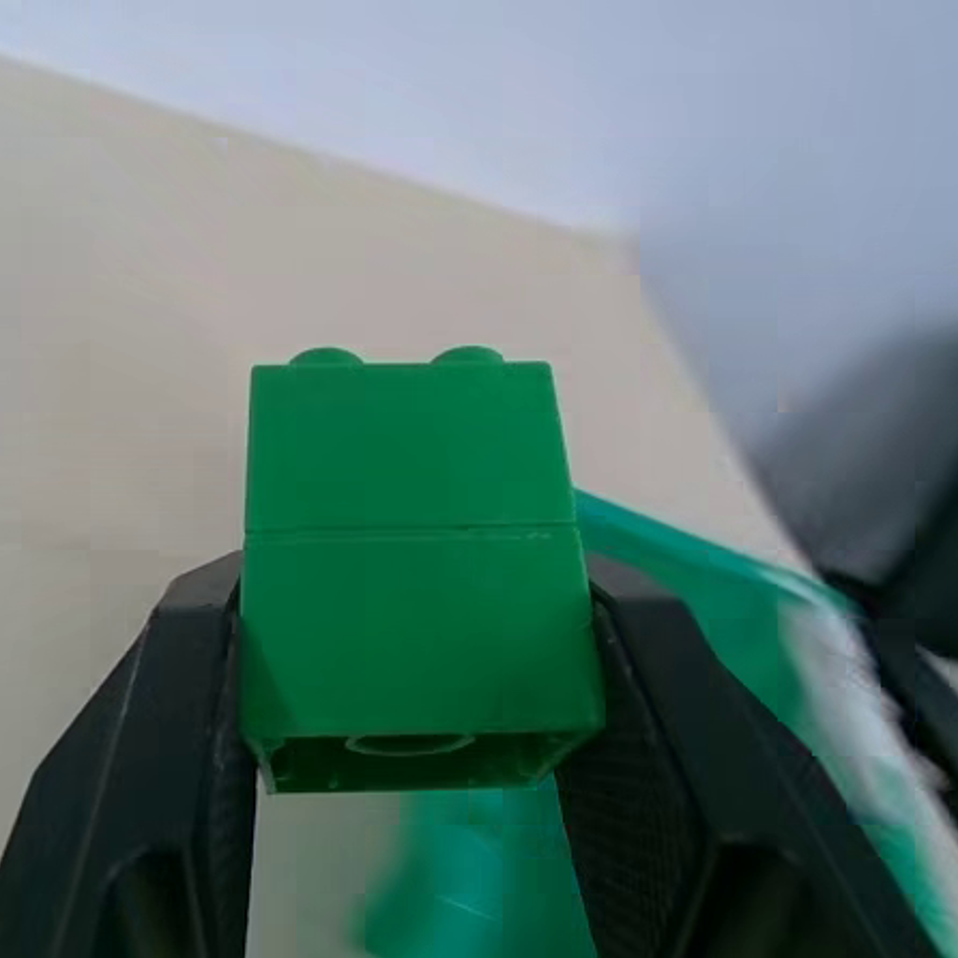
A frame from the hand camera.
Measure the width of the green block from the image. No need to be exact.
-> 0.03 meters
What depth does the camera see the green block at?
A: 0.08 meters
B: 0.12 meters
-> A
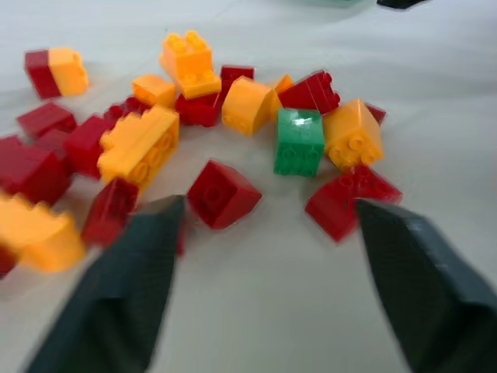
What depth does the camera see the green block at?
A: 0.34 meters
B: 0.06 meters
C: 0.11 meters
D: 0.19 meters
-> D
